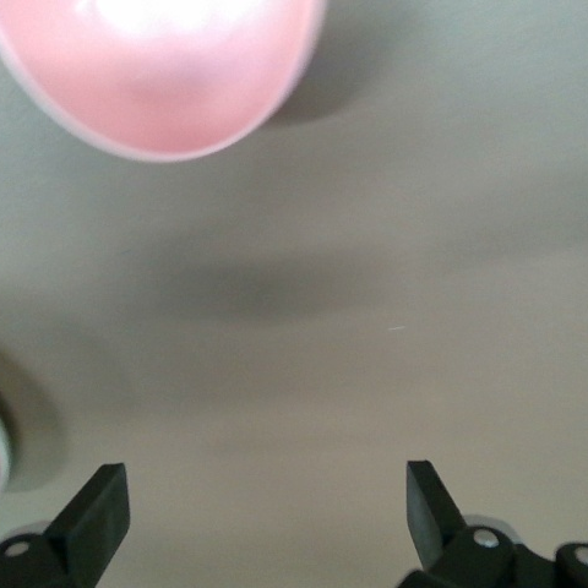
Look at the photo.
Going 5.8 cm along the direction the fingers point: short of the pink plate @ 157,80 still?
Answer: Yes
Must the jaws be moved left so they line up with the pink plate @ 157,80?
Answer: Yes
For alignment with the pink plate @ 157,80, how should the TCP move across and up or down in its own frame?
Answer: Left by 5.9 cm, up by 15.8 cm
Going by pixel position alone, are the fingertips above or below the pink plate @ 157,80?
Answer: Below
